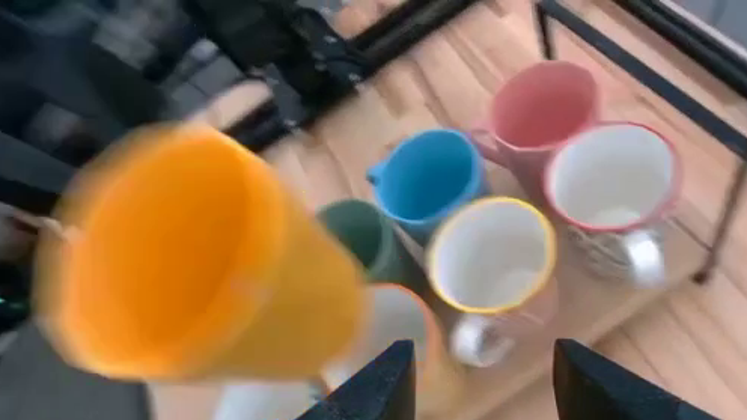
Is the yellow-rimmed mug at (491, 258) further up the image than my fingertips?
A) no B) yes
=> B)
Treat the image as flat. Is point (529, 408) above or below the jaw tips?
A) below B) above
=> A)
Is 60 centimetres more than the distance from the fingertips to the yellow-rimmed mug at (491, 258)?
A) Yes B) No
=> A)
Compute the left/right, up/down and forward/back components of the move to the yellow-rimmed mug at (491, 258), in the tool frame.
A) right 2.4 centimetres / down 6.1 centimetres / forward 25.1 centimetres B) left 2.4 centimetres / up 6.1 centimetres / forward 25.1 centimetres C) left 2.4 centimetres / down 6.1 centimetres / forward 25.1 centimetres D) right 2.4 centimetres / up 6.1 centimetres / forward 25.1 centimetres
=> A)
